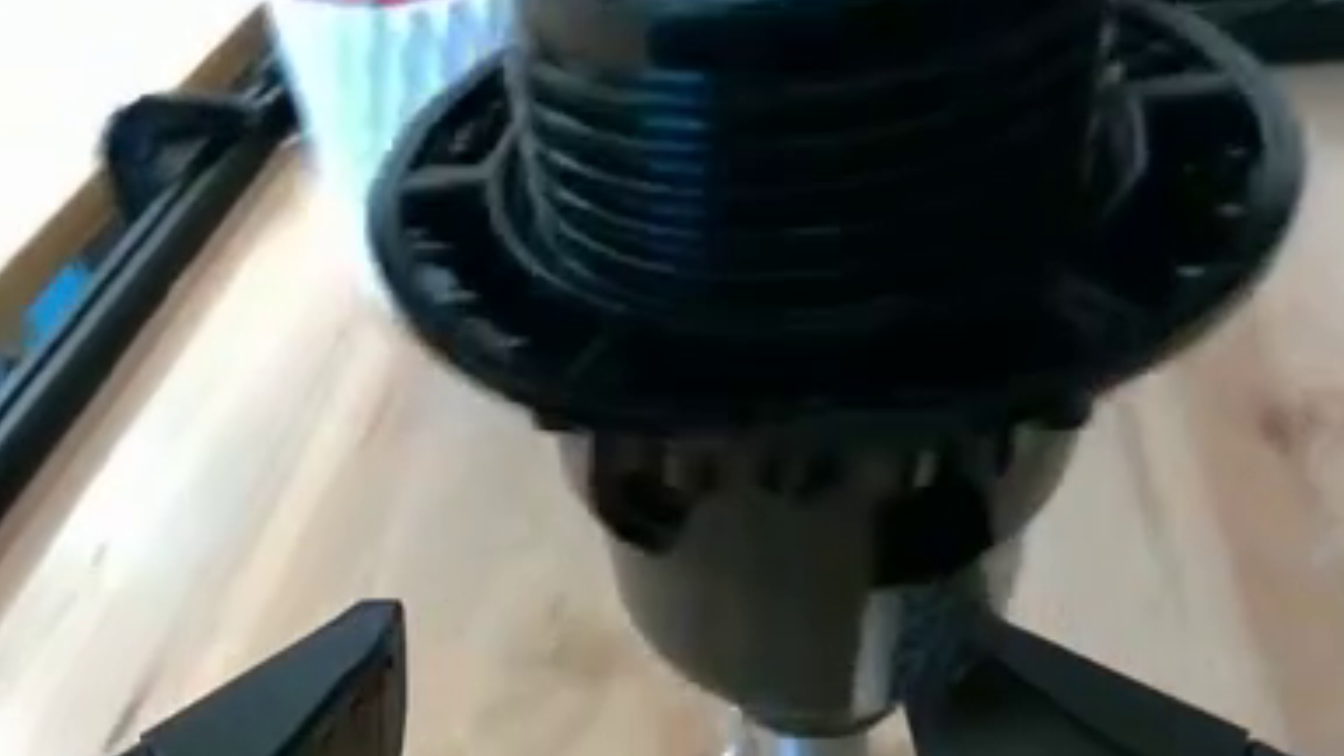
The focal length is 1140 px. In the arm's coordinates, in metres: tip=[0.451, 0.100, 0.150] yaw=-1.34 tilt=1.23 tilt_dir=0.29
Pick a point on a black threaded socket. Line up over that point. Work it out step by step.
Black threaded socket: pixel (845, 99)
Where the gripper would land: (671, 650)
Gap right in the image ≈ 0.017 m
Gap up in the image ≈ -0.008 m, after correcting for the viewing angle (in raw pixels, the point is above the landing spot)
Image right, in the arm's axes = (cos(yaw), sin(yaw)) = (cos(-1.34), sin(-1.34)) = (0.229, -0.973)
Image up, in the arm's axes = (-sin(yaw), cos(yaw)) = (0.973, 0.229)
Move = gap right · image right + gap up · image up = 0.017 · (0.229, -0.973) + (-0.008) · (0.973, 0.229) = (-0.004, -0.018) m
Target = tip + move = (0.451, 0.100) + (-0.004, -0.018) = (0.447, 0.082) m
Length of the move = √((-0.004)² + (-0.018)²) = 0.018 m
Lined up already (within 0.02 m)? 0.018 < 0.02, so yes
